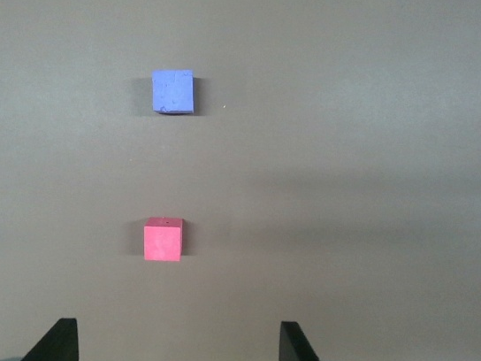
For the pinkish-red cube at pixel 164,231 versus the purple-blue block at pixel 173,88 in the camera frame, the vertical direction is down.
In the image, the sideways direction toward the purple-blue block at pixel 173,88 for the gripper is left.
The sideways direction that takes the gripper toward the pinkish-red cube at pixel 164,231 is left.
